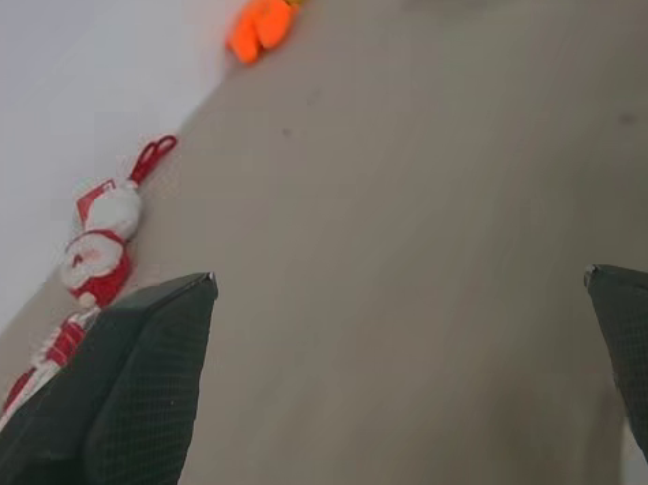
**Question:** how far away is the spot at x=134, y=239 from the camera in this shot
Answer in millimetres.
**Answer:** 614 millimetres

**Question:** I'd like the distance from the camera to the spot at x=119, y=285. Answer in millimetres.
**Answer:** 543 millimetres

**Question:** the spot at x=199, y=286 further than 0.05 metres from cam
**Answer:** yep

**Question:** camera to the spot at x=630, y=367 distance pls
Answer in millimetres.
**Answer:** 86 millimetres

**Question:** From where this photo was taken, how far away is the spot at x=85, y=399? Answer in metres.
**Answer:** 0.063 metres

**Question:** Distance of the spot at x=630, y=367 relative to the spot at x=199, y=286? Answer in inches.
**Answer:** 3.0 inches

